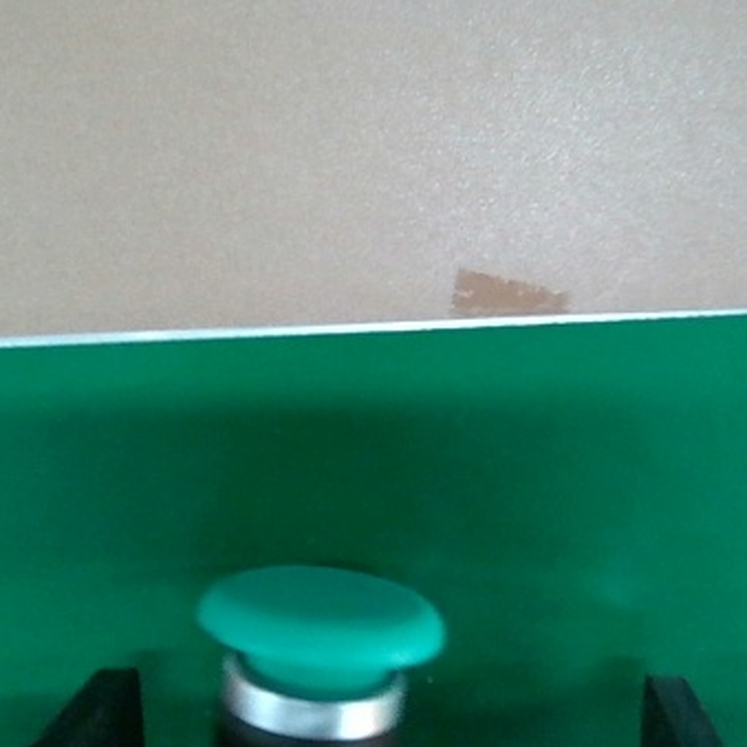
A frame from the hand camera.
Q: What distance separates the green-capped button at pixel (316, 631) from the camera?
A: Close to 137 mm.
Q: Quick question, how long is the green-capped button at pixel (316, 631)?
A: I'd guess 39 mm.
